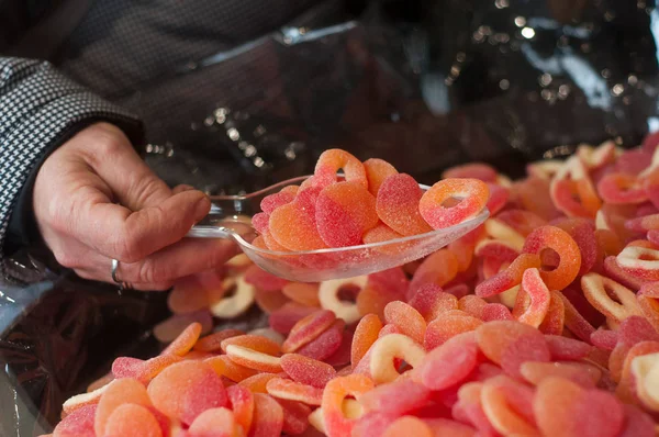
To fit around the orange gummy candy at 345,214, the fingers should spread 3.3 centimetres.
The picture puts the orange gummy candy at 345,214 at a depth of 50.5 centimetres.
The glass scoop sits 51.7 centimetres from the camera.
